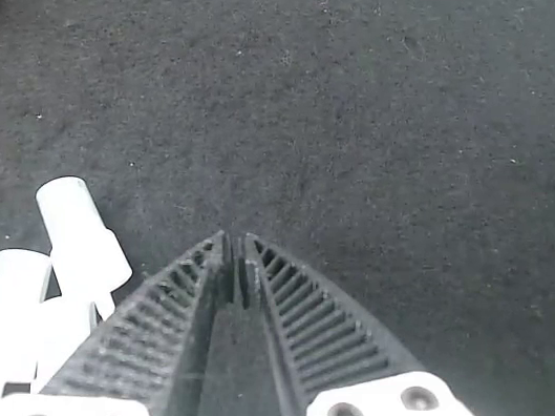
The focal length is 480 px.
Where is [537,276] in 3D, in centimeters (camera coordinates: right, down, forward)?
(9.0, 2.4, 16.7)

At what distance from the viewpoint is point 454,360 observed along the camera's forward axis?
15.7 cm

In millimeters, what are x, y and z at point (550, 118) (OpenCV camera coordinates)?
(109, -36, 191)

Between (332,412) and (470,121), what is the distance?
148 mm

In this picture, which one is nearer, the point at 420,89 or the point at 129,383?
the point at 129,383

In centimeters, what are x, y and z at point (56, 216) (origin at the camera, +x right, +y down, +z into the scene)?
(-7.5, 0.3, 16.1)

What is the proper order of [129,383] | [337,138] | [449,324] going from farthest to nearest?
[337,138] > [449,324] > [129,383]

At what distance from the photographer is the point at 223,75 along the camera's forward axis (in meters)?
0.200

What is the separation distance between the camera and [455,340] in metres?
0.159

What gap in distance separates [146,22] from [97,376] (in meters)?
0.172

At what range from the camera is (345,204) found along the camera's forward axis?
177mm

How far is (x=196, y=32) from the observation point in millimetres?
209

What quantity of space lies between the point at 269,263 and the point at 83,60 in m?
0.139

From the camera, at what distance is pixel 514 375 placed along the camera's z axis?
155mm

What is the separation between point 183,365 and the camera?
0.089 metres

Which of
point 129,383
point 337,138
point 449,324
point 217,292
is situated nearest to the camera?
point 129,383

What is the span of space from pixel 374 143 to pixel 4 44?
0.547ft

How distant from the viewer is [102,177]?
18.2cm

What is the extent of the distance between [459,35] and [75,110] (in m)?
0.167

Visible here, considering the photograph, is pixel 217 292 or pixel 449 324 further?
pixel 449 324

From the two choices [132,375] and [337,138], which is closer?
[132,375]

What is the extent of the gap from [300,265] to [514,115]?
0.128 meters

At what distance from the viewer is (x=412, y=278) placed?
16.6 cm
